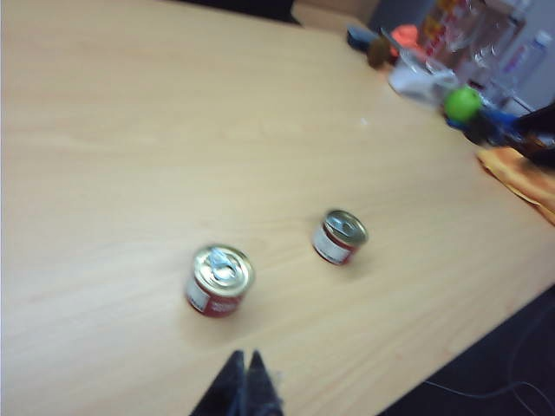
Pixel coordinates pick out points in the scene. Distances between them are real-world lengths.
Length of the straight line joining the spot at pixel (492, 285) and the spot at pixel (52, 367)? approx 0.531 m
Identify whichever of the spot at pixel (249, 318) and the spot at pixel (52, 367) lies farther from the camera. Looks like the spot at pixel (249, 318).
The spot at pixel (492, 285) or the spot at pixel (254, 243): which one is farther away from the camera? It would be the spot at pixel (492, 285).
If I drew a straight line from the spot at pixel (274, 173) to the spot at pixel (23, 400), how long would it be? Roughly 0.369 m.
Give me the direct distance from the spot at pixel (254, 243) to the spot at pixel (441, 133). It comes to 0.653 m.
